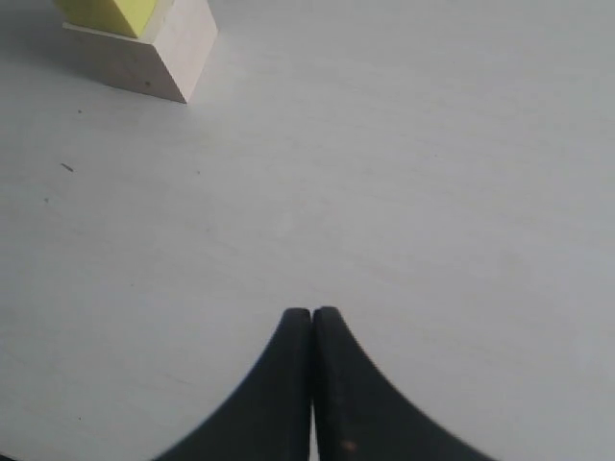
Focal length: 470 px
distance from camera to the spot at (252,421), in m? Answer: 0.071 m
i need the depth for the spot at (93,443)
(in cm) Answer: 33.5 cm
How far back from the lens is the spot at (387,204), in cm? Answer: 37.6 cm
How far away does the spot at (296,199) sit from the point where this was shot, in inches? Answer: 15.1 in
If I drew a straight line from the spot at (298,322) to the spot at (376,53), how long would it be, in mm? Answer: 365 mm
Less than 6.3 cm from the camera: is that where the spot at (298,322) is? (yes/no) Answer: No
